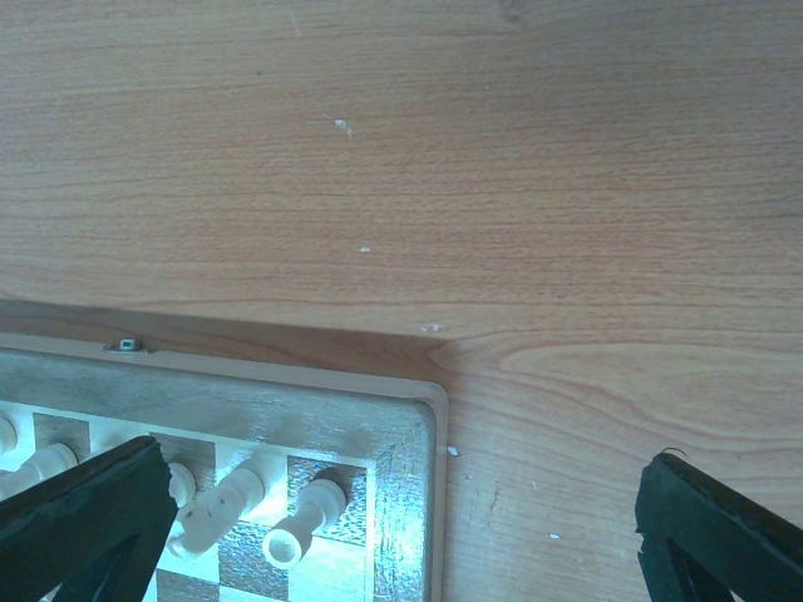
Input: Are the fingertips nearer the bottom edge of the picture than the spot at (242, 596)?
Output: no
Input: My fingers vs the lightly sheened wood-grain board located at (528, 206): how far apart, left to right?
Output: right: 40 millimeters
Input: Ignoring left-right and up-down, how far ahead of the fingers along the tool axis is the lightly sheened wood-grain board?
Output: 94 millimeters
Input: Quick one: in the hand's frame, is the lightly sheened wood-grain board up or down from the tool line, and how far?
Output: up: 28 millimeters
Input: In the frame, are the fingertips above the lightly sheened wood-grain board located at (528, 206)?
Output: no
